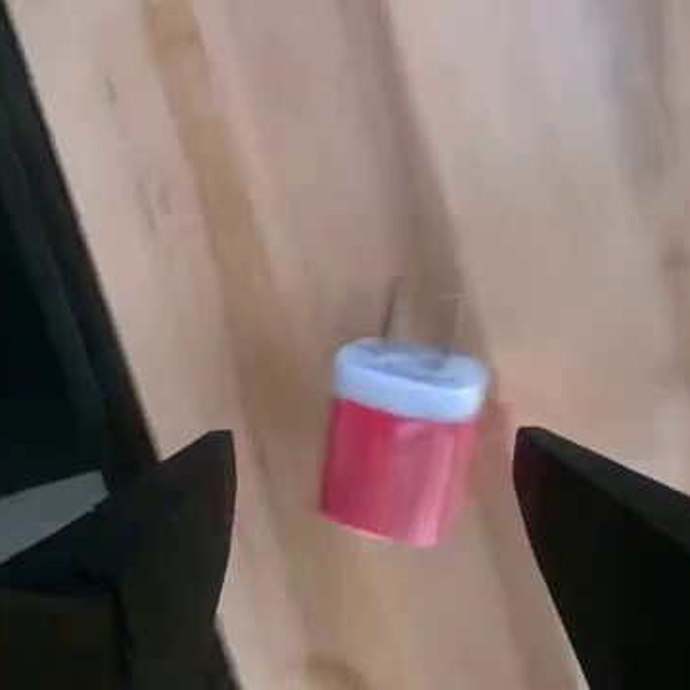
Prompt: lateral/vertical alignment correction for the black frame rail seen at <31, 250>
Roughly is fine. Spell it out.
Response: nine centimetres to the left and two centimetres up

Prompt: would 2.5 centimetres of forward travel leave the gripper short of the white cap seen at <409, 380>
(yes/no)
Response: no

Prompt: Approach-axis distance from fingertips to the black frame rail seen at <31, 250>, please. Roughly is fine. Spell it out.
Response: eight centimetres

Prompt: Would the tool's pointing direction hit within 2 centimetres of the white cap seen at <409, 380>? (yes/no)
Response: yes

